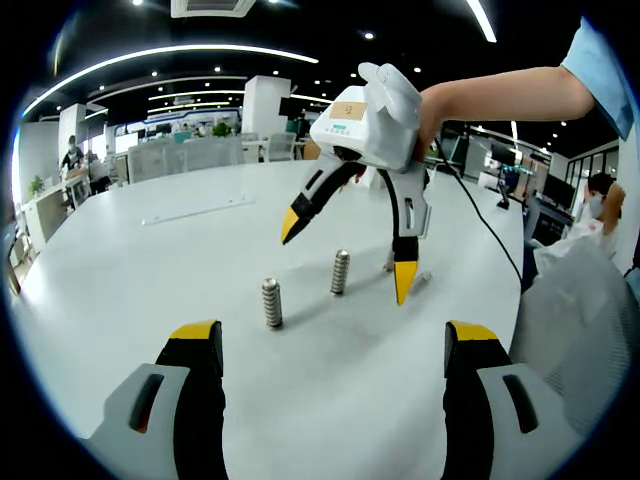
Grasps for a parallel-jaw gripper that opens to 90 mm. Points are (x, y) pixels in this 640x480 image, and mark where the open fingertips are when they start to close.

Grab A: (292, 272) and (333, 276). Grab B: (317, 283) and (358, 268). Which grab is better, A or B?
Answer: B

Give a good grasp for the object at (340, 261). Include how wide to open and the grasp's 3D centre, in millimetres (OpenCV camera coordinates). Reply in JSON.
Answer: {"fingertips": [[314, 273], [364, 276]], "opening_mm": 57, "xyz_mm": [13, 46, 231]}

